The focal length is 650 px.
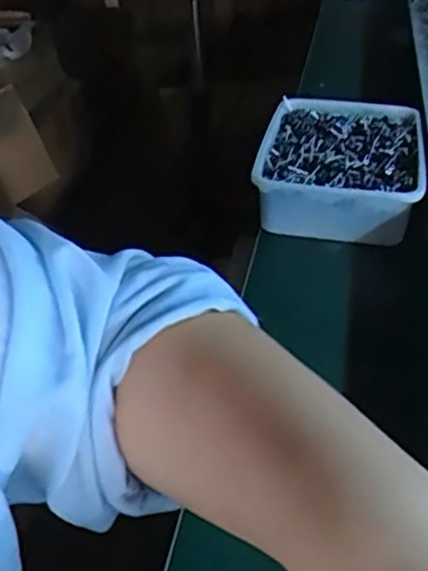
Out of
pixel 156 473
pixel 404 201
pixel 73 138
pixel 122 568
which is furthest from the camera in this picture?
pixel 73 138

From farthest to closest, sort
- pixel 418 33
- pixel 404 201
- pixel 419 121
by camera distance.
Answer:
1. pixel 418 33
2. pixel 419 121
3. pixel 404 201

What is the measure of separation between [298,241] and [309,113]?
17.1 centimetres

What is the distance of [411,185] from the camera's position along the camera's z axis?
0.541 m

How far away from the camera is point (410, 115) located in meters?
0.654

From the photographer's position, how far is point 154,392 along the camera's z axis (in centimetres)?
24.6

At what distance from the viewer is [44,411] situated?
9.24 inches

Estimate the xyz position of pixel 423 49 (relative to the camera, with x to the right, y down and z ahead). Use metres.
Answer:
(0.263, -0.295, 0.843)

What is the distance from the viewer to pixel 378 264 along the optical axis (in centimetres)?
56.1

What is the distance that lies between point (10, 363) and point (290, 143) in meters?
0.434

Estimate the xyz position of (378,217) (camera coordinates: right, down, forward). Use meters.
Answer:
(0.134, -0.055, 0.537)

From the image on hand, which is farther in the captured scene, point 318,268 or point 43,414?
point 318,268

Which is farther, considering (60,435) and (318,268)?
(318,268)

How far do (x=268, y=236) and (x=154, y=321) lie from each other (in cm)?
34.4

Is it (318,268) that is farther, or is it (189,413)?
(318,268)

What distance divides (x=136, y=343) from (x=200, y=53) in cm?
139.4

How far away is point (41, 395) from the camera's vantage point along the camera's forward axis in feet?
0.766

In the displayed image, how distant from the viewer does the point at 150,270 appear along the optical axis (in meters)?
0.272

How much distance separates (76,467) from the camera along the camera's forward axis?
26.0 cm

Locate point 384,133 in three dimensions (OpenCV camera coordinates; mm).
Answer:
(161, -143, 629)

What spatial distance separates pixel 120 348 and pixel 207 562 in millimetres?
122

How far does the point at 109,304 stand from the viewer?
25.8 cm

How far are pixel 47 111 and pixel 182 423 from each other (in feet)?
5.624
